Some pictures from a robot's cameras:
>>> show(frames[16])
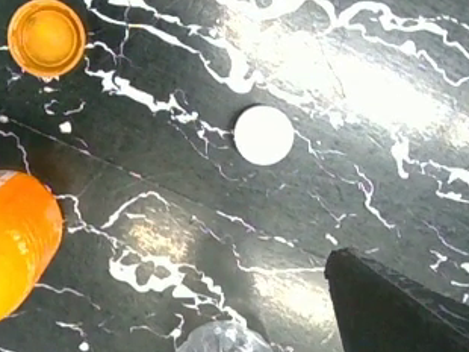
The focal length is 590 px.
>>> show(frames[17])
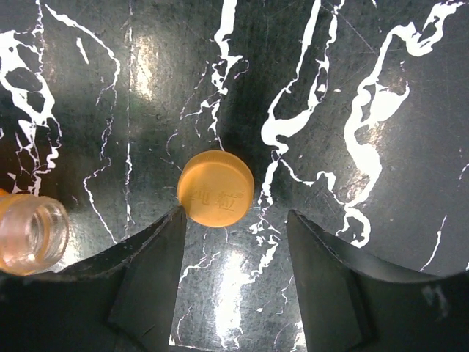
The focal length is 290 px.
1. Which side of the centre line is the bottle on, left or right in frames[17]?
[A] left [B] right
[A] left
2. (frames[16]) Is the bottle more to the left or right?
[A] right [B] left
[B] left
